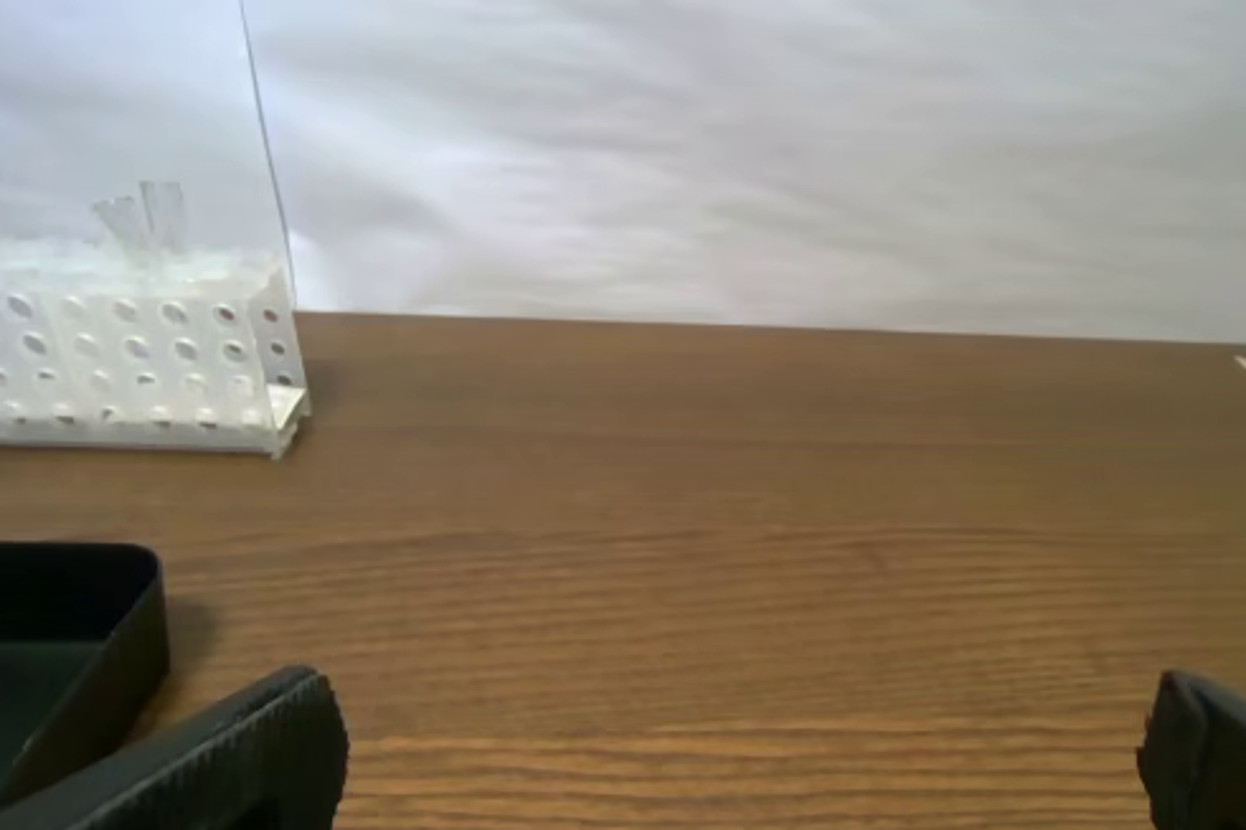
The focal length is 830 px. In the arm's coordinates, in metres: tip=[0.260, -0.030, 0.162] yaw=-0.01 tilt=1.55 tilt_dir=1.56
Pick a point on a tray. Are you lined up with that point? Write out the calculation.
Tray: at (46, 607)
Spot straight below the gripper: below the image
Error right in the image: about -0.250 m
Error up in the image: about 0.163 m
Image right, in the arm's axes = (cos(yaw), sin(yaw)) = (cos(-0.01), sin(-0.01)) = (1.000, -0.010)
Image up, in the arm's axes = (-sin(yaw), cos(yaw)) = (0.010, 1.000)
Move = error right * image right + error up * image up = -0.250 * (1.000, -0.010) + 0.163 * (0.010, 1.000) = (-0.248, 0.166) m
New position = tip + move = (0.260, -0.030) + (-0.248, 0.166) = (0.012, 0.136) m
Distance to move = sqrt((-0.248)^2 + 0.166^2) = 0.298 m
Lined up (within 0.02 m)? 0.298 >= 0.02, so no
